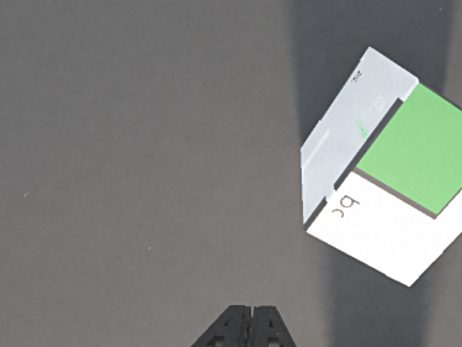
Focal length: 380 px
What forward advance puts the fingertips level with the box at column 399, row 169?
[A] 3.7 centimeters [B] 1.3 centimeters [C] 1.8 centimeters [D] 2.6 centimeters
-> A
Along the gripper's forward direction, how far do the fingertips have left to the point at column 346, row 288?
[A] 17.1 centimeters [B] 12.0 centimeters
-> B
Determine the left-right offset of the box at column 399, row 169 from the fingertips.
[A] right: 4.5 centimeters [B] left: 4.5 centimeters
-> A
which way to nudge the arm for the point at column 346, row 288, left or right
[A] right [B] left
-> A
